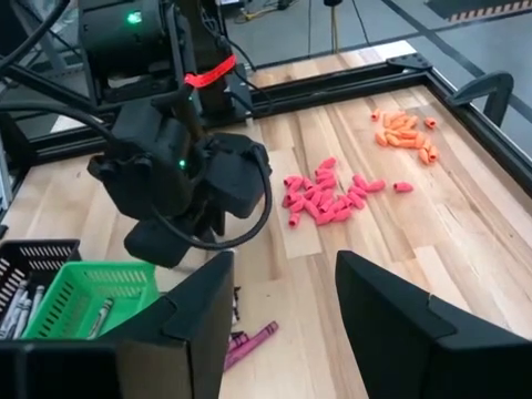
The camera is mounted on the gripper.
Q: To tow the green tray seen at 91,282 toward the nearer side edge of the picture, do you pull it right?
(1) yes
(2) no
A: 2
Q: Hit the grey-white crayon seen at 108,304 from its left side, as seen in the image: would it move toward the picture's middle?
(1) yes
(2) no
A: 1
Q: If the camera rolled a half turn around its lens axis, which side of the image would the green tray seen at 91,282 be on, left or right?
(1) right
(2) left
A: 1
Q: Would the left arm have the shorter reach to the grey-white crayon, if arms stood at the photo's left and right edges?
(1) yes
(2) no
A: 1
